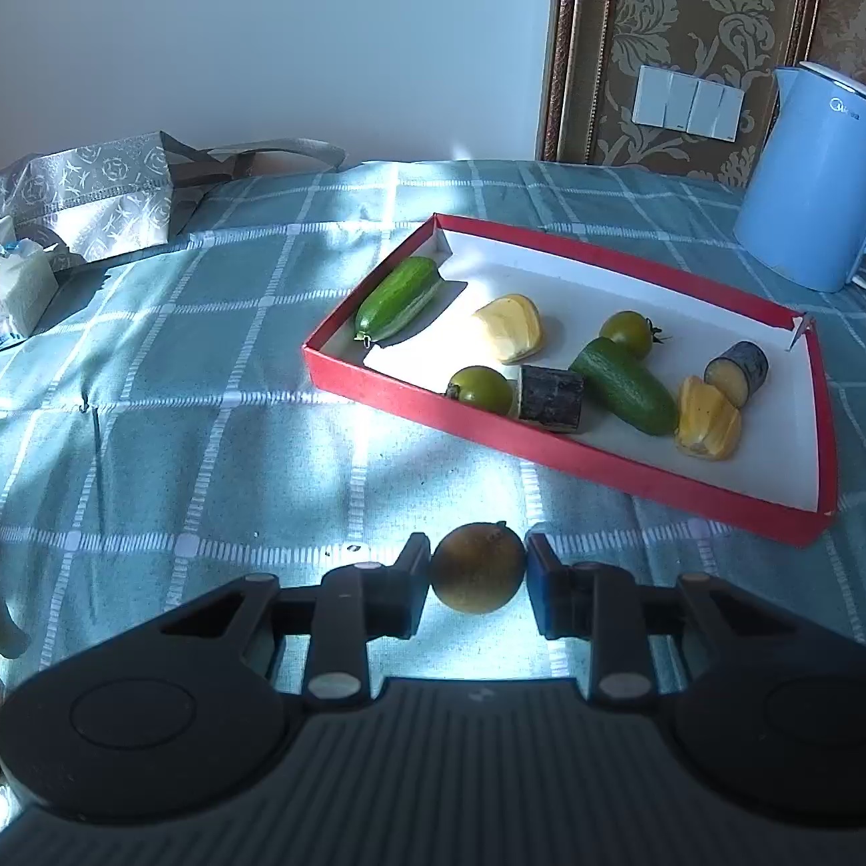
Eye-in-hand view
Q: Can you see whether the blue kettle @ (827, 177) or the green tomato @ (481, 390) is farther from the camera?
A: The blue kettle.
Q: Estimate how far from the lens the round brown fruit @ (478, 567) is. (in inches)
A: 5.4 inches.
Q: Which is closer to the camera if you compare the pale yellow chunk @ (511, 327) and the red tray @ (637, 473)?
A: The red tray.
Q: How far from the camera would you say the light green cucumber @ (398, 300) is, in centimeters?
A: 30.9 centimeters.
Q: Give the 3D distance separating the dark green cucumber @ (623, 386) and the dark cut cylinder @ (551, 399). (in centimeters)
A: 4.6 centimeters.
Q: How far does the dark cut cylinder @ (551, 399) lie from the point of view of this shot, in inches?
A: 10.0 inches.
